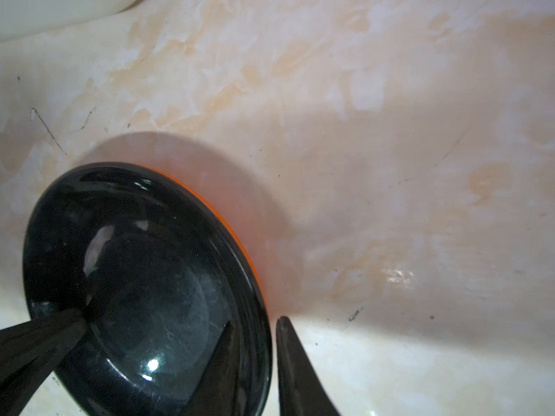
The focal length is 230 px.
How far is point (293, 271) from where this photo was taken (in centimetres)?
11.9

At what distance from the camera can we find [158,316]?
12.6 cm

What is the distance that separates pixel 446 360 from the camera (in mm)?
114

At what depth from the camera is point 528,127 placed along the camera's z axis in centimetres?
9.2

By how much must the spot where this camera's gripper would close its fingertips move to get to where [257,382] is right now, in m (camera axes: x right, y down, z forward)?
(0.000, 0.025, 0.009)

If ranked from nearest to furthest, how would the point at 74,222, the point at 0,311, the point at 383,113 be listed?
the point at 383,113 → the point at 74,222 → the point at 0,311

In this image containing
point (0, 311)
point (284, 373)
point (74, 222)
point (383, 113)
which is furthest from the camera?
point (0, 311)

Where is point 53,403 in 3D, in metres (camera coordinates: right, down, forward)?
(-0.178, 0.146, 0.177)

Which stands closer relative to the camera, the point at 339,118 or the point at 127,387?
the point at 339,118

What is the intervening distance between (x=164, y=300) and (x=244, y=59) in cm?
12.1

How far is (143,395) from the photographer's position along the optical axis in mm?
134

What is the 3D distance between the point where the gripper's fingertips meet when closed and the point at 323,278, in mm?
41

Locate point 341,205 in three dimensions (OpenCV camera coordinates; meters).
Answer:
(0.028, -0.002, 0.109)

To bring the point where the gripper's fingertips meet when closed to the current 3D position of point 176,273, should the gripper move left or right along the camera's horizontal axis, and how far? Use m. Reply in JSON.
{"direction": "left", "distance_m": 0.043}

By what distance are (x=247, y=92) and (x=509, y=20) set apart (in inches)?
3.86

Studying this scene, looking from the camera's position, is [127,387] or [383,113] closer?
[383,113]

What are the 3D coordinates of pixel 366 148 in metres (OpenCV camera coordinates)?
(0.037, -0.024, 0.103)

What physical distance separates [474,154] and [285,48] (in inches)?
3.38

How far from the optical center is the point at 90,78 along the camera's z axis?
0.118 meters

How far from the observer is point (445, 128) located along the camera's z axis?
96 mm

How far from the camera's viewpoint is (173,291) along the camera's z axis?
12.0 centimetres

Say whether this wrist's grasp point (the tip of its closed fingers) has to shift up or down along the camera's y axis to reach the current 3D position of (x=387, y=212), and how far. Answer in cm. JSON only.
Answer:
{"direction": "up", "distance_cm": 4.5}

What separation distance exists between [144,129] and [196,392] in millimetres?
114

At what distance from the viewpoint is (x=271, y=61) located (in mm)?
102

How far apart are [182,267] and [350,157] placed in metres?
0.094

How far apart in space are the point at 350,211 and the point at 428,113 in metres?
0.047
